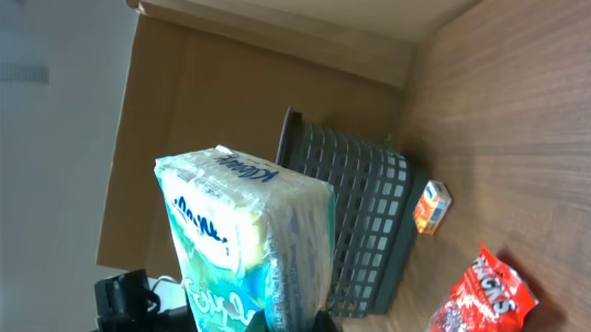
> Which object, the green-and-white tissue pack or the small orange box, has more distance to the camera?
small orange box
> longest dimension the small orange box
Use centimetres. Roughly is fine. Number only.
9
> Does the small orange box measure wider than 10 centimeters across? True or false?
False
